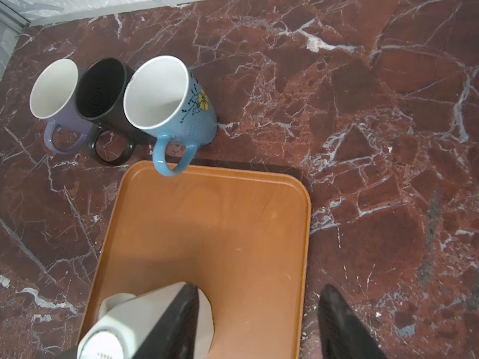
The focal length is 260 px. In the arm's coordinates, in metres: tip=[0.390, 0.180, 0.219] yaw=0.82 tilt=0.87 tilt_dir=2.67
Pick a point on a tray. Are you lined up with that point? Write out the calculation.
Tray: at (211, 228)
Spot straight below the gripper: (312, 267)
Gap right in the picture ≈ -0.120 m
Gap up in the picture ≈ 0.041 m
Picture right, in the arm's axes = (cos(yaw), sin(yaw)) = (cos(0.82), sin(0.82)) = (0.682, 0.731)
Picture up, in the arm's axes = (-sin(yaw), cos(yaw)) = (-0.731, 0.682)
Move = gap right × picture right + gap up × picture up = -0.120 × (0.682, 0.731) + 0.041 × (-0.731, 0.682) = (-0.112, -0.060) m
Goal = tip + move = (0.390, 0.180) + (-0.112, -0.060) = (0.278, 0.120) m
Length of the move = √((-0.112)² + (-0.060)²) = 0.127 m
Lined up (within 0.02 m)? 0.127 ≥ 0.02, so no
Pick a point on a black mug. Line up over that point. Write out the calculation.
Black mug: at (104, 81)
Spot straight below the gripper: (312, 267)
Gap right in the picture ≈ -0.252 m
Gap up in the picture ≈ 0.220 m
Picture right, in the arm's axes = (cos(yaw), sin(yaw)) = (cos(0.82), sin(0.82)) = (0.682, 0.731)
Picture up, in the arm's axes = (-sin(yaw), cos(yaw)) = (-0.731, 0.682)
Move = gap right × picture right + gap up × picture up = -0.252 × (0.682, 0.731) + 0.220 × (-0.731, 0.682) = (-0.333, -0.034) m
Goal = tip + move = (0.390, 0.180) + (-0.333, -0.034) = (0.057, 0.146) m
Length of the move = √((-0.333)² + (-0.034)²) = 0.335 m
Lined up before moving (within 0.02 m)? 0.335 ≥ 0.02, so no
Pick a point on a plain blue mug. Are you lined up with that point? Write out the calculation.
Plain blue mug: at (181, 110)
Spot straight below the gripper: (312, 267)
Gap right in the picture ≈ -0.110 m
Gap up in the picture ≈ 0.142 m
Picture right, in the arm's axes = (cos(yaw), sin(yaw)) = (cos(0.82), sin(0.82)) = (0.682, 0.731)
Picture up, in the arm's axes = (-sin(yaw), cos(yaw)) = (-0.731, 0.682)
Move = gap right × picture right + gap up × picture up = -0.110 × (0.682, 0.731) + 0.142 × (-0.731, 0.682) = (-0.179, 0.016) m
Goal = tip + move = (0.390, 0.180) + (-0.179, 0.016) = (0.211, 0.196) m
Length of the move = √((-0.179)² + 0.016²) = 0.180 m
Lined up (within 0.02 m)? 0.180 ≥ 0.02, so no
